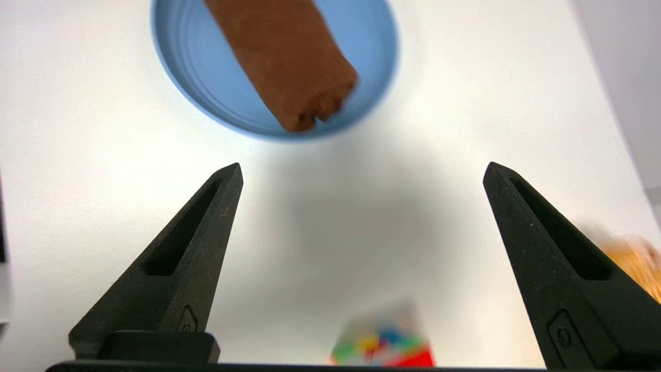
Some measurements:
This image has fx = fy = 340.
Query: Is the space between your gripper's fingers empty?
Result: Yes, there's nothing held between my fingers.
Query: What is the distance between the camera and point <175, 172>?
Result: Around 0.261m.
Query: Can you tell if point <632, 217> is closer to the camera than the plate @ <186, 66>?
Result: No.
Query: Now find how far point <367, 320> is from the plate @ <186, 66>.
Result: Around 0.254m.
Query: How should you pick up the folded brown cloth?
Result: Pinch a fold gently from above.
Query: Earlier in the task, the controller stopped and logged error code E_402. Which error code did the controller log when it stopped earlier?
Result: The controller logged error code E_402.
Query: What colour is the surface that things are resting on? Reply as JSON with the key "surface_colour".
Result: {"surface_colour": "white"}
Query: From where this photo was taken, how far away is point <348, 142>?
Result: Around 0.307m.
